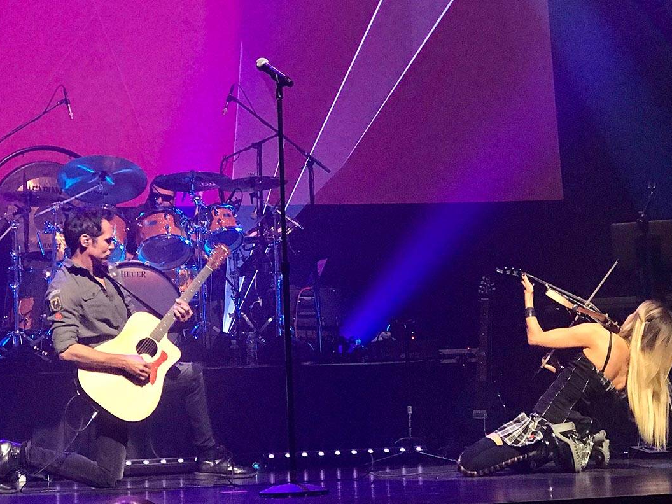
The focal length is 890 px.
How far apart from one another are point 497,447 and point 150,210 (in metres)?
4.25

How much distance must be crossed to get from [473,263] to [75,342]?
177 inches

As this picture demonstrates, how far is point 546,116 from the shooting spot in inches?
316

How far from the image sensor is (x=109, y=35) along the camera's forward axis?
8.32m

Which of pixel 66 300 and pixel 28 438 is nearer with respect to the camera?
pixel 66 300

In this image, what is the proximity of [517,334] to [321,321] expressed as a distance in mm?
1841

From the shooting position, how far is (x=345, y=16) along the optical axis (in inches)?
316

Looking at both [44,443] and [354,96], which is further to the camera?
[354,96]

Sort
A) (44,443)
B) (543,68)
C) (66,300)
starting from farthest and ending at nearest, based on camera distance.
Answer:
(543,68) > (44,443) > (66,300)

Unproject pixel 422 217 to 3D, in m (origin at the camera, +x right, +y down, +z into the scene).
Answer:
(0.84, -0.34, 8.64)

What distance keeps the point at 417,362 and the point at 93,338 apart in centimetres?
276

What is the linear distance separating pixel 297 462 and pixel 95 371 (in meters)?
2.09

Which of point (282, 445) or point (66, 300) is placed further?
point (282, 445)

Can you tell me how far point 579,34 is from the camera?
817 centimetres

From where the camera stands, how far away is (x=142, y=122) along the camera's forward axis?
8.68 meters

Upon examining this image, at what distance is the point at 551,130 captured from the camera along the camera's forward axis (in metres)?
8.03

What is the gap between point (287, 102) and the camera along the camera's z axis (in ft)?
27.7

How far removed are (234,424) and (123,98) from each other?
3543mm

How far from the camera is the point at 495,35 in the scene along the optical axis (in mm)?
7872

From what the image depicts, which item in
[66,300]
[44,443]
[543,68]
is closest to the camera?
[66,300]

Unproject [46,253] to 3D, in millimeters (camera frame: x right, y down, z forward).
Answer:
(-2582, 14, 7931)

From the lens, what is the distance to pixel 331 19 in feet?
26.4

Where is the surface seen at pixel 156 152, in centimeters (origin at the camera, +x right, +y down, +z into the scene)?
(-179, -99, 884)
